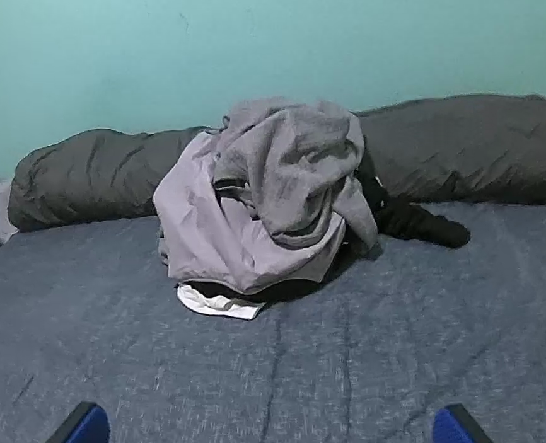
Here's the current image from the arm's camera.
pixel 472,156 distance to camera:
34.8in
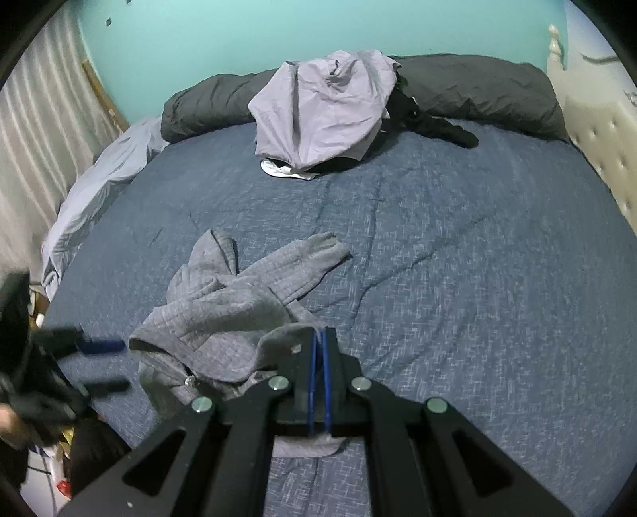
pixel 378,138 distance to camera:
23.9in
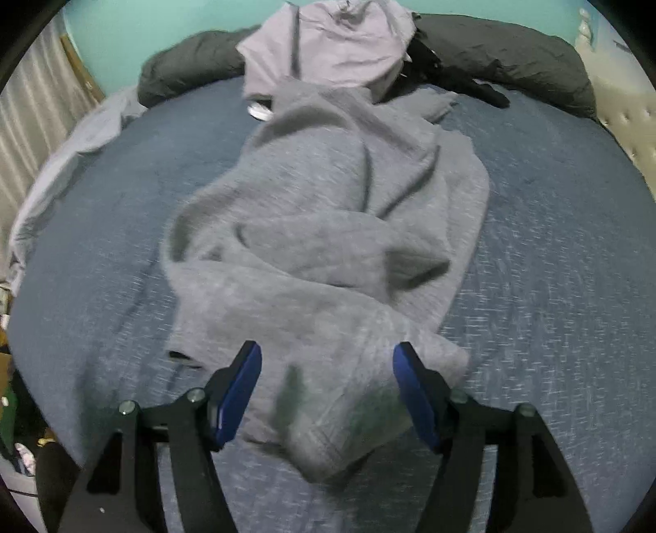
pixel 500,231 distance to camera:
9.2in
